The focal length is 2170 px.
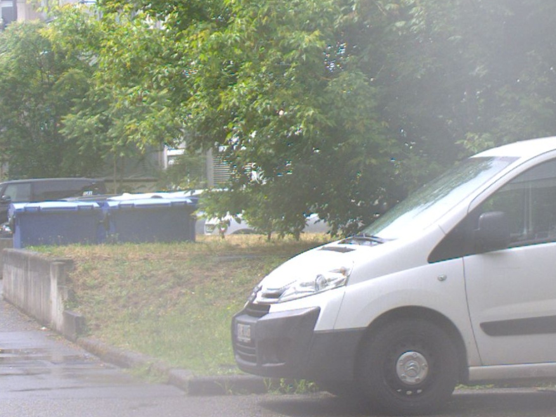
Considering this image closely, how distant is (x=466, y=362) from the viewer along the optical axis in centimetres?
1449

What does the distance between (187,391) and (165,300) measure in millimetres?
6514

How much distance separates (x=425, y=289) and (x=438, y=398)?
0.72 m

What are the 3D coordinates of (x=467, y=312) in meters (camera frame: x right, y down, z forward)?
(1.25, 0.68, 14.47)

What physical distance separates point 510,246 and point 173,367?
3998 millimetres

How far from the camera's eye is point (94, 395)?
1577 cm

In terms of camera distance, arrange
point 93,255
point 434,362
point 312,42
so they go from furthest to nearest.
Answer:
point 93,255
point 312,42
point 434,362

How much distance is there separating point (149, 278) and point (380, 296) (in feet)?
30.3

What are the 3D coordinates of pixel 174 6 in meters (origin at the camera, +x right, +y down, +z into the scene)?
(-1.26, -2.42, 26.17)

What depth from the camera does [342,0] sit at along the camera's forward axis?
21831 mm

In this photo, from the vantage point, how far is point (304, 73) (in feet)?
74.3

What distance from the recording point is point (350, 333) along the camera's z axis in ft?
46.9

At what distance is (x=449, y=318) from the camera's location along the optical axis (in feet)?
47.9

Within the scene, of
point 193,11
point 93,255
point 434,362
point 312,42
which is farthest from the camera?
point 193,11

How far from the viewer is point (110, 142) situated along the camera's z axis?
6988 centimetres

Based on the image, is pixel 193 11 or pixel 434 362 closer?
pixel 434 362

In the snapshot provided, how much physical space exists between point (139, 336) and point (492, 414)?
7.08 metres

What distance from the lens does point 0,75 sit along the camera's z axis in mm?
71881

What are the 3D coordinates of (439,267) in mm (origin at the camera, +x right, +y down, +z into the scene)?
(1063, 387, 14432)

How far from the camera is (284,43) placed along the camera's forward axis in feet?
73.6

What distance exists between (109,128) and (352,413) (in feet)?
184

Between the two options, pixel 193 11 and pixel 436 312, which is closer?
pixel 436 312
